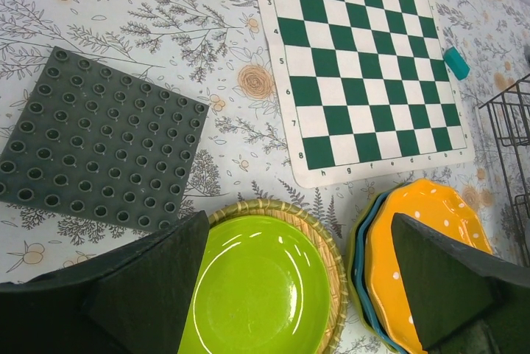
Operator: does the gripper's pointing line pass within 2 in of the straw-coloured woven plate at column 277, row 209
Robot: no
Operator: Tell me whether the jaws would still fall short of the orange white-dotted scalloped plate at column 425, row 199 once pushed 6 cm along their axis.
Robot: yes
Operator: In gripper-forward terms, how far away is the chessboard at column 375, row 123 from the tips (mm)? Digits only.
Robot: 241
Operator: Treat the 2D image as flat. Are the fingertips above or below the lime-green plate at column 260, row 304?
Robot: above
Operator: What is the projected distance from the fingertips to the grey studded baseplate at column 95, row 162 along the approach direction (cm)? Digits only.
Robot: 8.8
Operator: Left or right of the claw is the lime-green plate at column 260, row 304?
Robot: left
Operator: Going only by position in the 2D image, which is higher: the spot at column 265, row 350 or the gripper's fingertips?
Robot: the gripper's fingertips
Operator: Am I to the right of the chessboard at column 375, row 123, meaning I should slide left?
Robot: no
